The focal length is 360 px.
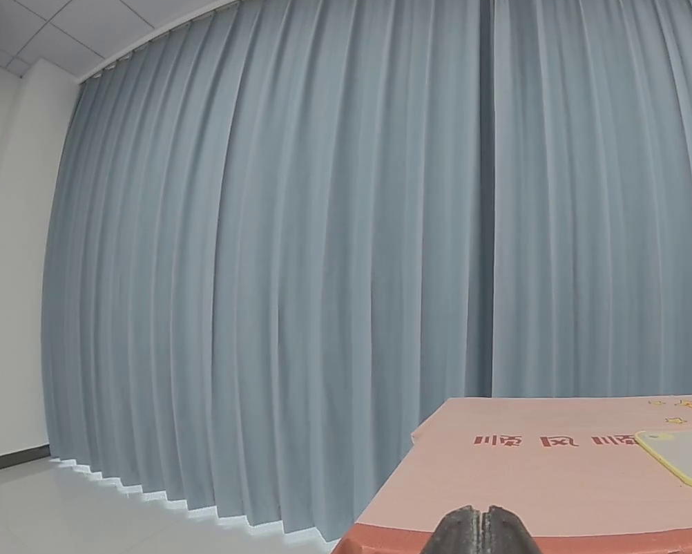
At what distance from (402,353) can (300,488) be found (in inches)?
28.34

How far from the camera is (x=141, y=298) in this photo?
187.6cm

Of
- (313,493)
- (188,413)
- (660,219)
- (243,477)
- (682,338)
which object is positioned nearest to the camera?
(682,338)

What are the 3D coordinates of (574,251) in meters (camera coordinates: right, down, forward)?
(0.800, -0.115, 1.118)

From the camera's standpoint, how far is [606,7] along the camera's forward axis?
1220mm

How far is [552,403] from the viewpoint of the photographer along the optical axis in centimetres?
63.3

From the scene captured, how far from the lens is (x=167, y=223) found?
73.72 inches

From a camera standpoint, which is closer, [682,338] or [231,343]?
[682,338]

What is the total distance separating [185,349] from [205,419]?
13.12 inches

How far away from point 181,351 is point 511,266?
4.933 ft

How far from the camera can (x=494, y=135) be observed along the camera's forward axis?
1.28 meters

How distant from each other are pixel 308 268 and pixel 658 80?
169.4cm

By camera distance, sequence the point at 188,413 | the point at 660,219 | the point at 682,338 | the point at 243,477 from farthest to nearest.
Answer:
the point at 188,413 → the point at 243,477 → the point at 660,219 → the point at 682,338

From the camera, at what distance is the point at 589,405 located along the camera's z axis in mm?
569

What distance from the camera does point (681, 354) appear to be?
883mm

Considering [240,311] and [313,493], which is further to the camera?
[240,311]

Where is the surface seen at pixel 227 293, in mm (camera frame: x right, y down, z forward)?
(-527, 66, 1652)

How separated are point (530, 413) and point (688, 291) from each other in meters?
0.97

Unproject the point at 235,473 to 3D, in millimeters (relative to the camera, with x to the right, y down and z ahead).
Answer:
(-534, 832, 1495)

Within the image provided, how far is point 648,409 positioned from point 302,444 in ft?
4.17

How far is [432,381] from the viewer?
1232 millimetres

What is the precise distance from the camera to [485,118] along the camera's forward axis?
1.34 metres

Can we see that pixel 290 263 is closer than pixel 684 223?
No
